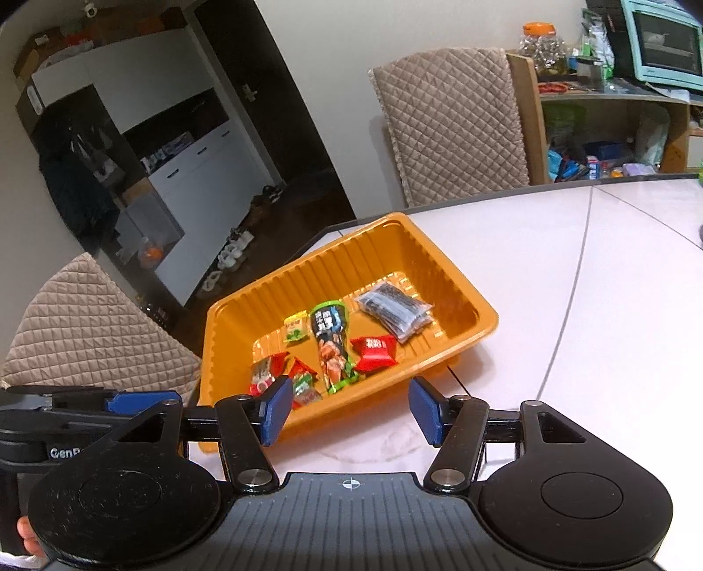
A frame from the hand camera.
| the white table at (615, 308) camera depth | 25.8 centimeters |
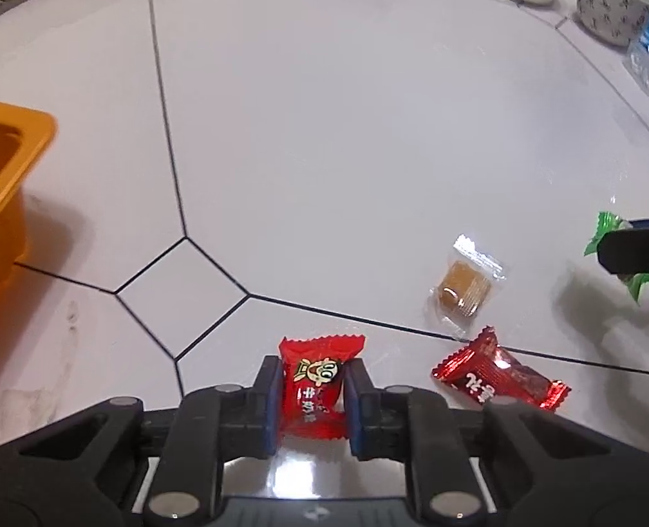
| the point at (195, 322) camera depth | 20.6 centimeters |
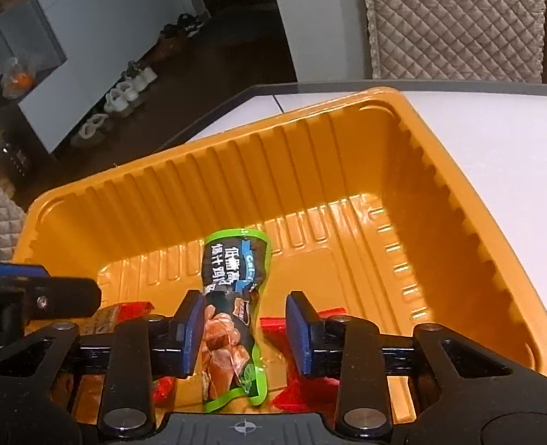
| the green-and-black snack pouch at (233, 306) camera depth | 22.2 centimeters |
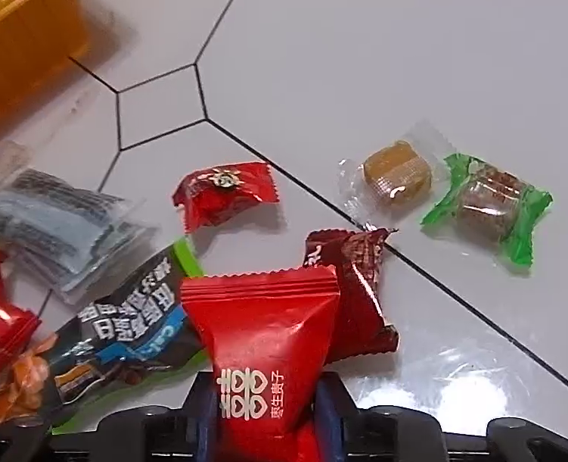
| the red pillow pack at (265, 348) camera depth | 13.8 centimeters |
